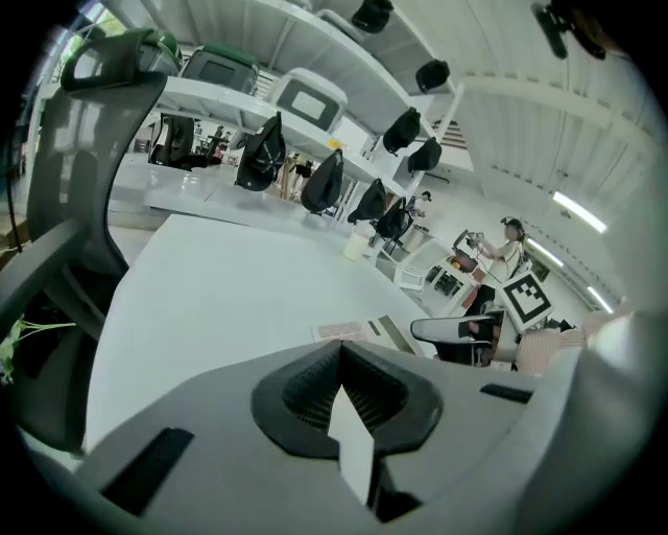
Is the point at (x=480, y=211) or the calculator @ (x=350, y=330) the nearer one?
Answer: The calculator @ (x=350, y=330) is closest.
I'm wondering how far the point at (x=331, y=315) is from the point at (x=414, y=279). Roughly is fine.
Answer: It's about 53 inches.
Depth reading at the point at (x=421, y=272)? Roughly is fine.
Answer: Roughly 55 inches from the viewpoint.
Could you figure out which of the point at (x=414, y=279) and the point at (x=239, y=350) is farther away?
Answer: I think the point at (x=414, y=279).
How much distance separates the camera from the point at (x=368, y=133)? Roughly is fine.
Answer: 43 inches, roughly.
